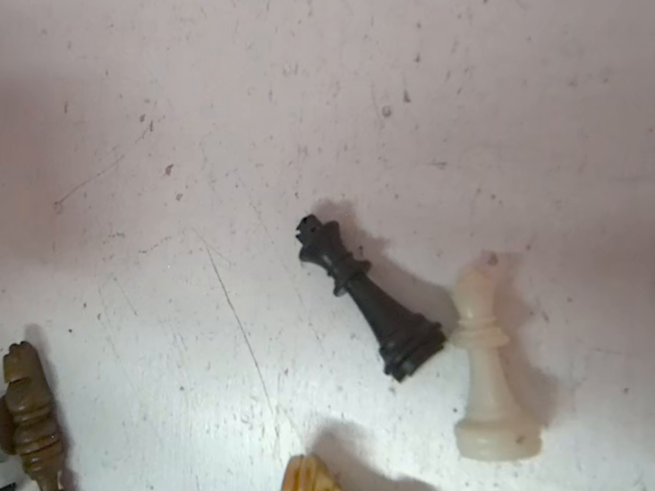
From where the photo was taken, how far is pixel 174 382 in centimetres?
20.6

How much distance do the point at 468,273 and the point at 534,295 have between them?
0.016 metres

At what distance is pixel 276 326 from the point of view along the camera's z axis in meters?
0.189

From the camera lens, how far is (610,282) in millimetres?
155

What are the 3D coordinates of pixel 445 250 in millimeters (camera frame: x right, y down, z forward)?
(29, 1, 168)

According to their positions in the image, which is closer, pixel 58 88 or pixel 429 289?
pixel 429 289

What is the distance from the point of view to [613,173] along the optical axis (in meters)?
0.152

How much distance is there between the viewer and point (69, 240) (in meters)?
0.220

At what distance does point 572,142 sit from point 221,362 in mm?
118

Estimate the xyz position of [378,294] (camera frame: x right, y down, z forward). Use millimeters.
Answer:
(12, 12, 166)

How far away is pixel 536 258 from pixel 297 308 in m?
0.067

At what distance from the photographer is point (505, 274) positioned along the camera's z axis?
0.163 m

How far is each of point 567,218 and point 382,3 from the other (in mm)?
71

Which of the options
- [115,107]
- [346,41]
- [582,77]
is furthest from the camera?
[115,107]

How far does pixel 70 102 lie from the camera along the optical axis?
215 mm

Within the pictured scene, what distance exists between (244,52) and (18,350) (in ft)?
0.461

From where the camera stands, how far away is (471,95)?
0.162m

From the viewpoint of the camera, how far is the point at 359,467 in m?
0.182

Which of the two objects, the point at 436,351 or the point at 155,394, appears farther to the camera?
the point at 155,394

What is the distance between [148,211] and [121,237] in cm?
1.6

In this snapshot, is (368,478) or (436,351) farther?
(368,478)

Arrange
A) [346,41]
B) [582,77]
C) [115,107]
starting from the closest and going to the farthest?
[582,77], [346,41], [115,107]

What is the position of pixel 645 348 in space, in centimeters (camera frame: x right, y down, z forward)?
(7.0, 2.1, 15.3)
